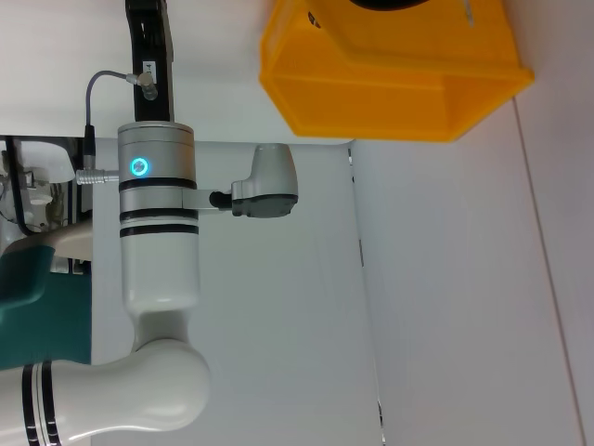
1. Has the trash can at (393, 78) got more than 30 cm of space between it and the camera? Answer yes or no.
yes
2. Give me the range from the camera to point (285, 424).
76.9 cm
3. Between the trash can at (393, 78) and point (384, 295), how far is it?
32.9 cm
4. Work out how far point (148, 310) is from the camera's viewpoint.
41.0 cm
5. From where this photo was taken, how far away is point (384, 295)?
81.0 cm
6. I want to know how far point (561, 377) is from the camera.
47.2 cm
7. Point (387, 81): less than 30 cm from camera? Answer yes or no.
no
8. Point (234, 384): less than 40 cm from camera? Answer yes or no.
no
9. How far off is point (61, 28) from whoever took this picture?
56.4 cm
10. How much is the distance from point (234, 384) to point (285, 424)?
8.7 cm
